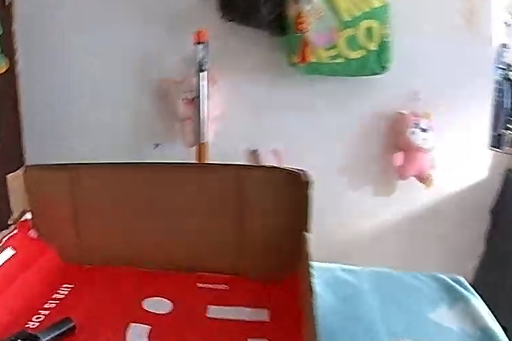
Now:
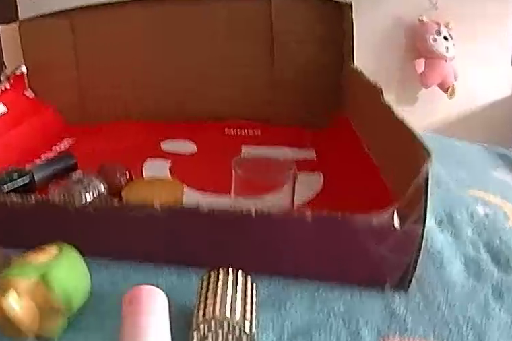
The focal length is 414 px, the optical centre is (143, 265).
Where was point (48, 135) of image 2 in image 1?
[49, 280]
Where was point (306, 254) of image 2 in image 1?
out of view
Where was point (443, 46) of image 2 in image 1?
[421, 139]
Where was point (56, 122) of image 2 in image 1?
[57, 265]
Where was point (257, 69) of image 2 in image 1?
[227, 231]
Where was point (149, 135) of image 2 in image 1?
[134, 288]
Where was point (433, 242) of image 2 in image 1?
out of view
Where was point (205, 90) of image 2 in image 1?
[182, 246]
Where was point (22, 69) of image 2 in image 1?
[27, 215]
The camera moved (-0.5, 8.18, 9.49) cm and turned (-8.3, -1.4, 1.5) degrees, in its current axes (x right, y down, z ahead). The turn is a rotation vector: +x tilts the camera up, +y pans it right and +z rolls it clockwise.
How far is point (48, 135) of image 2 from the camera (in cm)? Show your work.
Match in image 1: (49, 280)
Lens distortion: too large to triangulate
Depth by eye: about 41.7 cm
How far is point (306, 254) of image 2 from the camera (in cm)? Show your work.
Match in image 1: out of view, so can't triangulate
Depth by eye: about 17.6 cm
